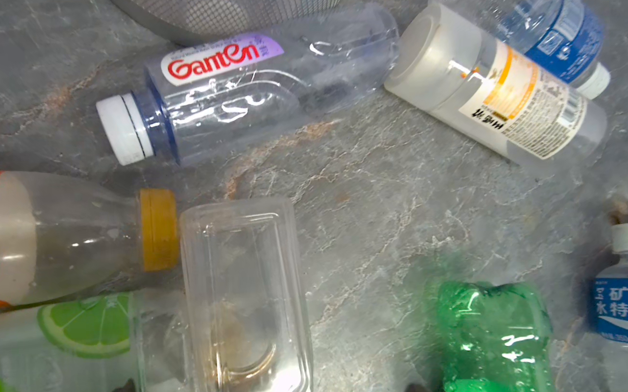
Looking through the camera, pixel <498, 214> is about 30.1 cm away.
Looking through the camera, pixel <582, 229> is about 34.0 cm away.
Looking through the camera, pixel <111, 81> is about 19.0 cm away.
Looking through the camera, pixel <276, 389> is about 14.2 cm away.
Looking through the camera, pixel <501, 91> is about 24.7 cm away.
Looking through the camera, pixel <250, 24> is about 20.0 cm away.
Pixel <89, 112> sits 18.1 cm from the camera.
